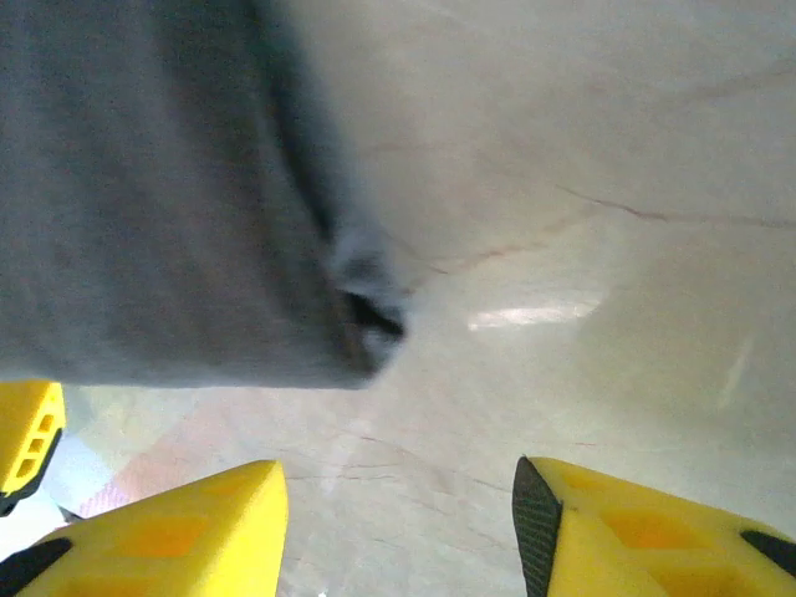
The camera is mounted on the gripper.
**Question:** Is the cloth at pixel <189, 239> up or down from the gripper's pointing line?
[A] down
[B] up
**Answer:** [B]

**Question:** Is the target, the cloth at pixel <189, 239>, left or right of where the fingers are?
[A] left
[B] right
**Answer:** [A]

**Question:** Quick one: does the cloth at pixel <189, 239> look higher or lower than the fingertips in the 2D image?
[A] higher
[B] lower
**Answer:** [A]

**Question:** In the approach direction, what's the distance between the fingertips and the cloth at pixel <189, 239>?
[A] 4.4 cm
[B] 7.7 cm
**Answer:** [A]

